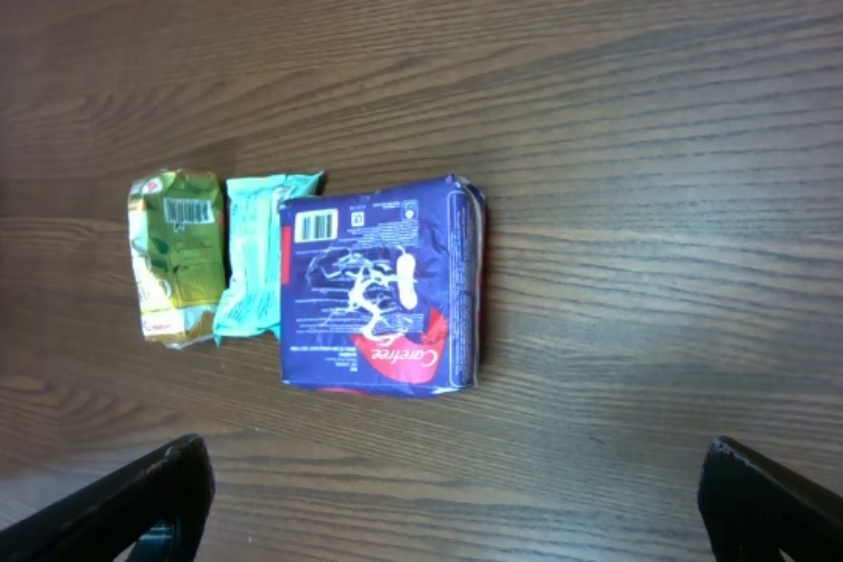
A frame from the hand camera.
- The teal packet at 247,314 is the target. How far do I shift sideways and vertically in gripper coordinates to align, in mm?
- 149mm to the left and 102mm down
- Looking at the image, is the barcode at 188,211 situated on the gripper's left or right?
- Left
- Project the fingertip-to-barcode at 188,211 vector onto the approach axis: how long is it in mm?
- 263mm
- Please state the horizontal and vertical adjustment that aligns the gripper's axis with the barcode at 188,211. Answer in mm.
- 185mm to the left and 31mm down
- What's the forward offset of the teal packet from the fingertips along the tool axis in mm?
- 246mm
